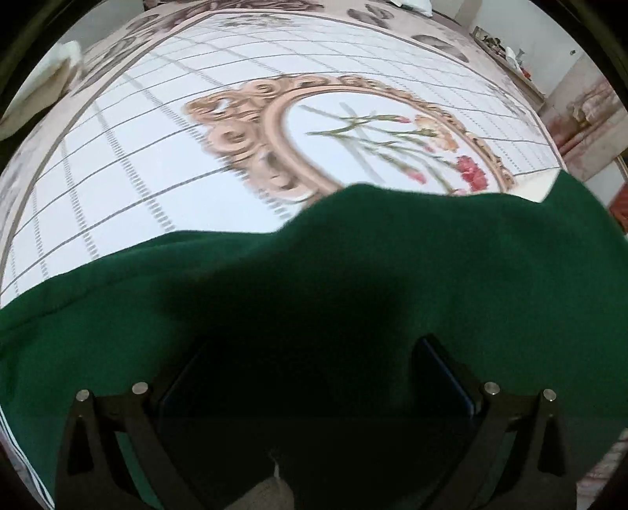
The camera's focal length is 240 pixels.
**Tell me how far into the scene the surface at 307,97 sits, measured from the camera. Report lengths in inches.**
~7 inches

**Quick one: depth of the surface at 344,411 (inches)?**
~4 inches

**Find the ornate floral medallion and give the pixel.**
353,130

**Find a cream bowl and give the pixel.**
no cream bowl in view

